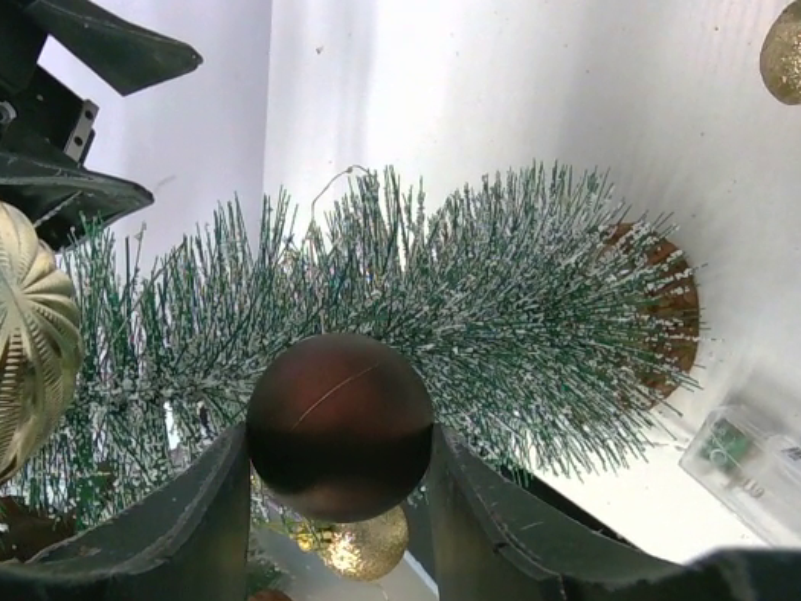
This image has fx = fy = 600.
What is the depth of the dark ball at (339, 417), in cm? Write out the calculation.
Physical size ~ 4.5 cm
Edge pixels: (339, 334), (339, 522)
Size in pixels = 522 - 334 = 188 px
Distance = focal length * physical size / size in pixels = 600 * 4.5 / 188 = 14.4 cm
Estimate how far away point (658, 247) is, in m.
0.269
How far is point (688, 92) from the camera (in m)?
0.256
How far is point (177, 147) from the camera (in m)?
0.741
